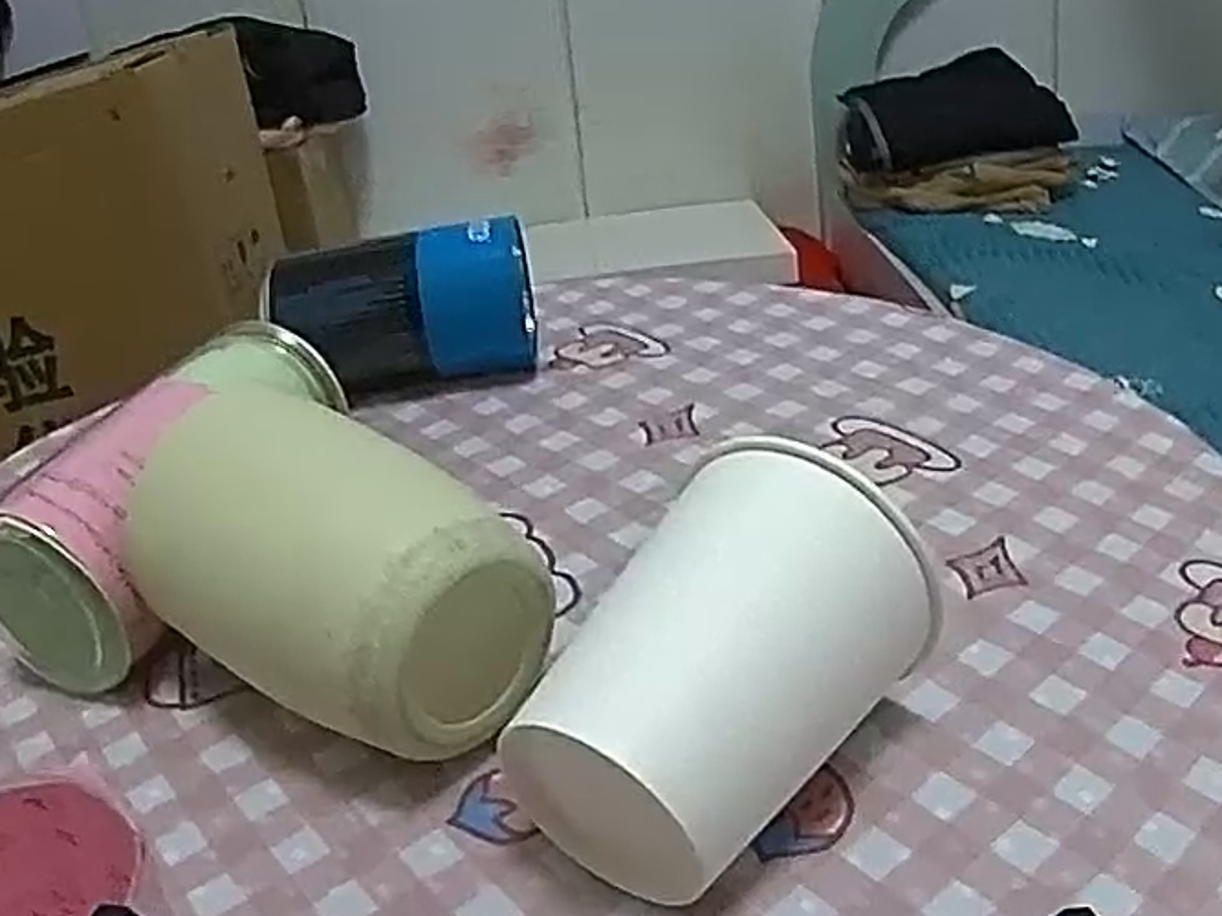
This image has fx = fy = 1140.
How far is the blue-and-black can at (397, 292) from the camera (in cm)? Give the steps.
True size ≈ 6.5 cm
Edge pixels: (389, 236), (412, 388)
Size in pixels = √((412 − 389)² + (388 − 236)²) = 154 px
Depth = focal length × true size ÷ size in pixels = 1140 × 6.5 ÷ 154 = 48.1 cm
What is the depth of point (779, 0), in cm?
152.8
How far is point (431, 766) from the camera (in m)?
0.287
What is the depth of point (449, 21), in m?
1.527
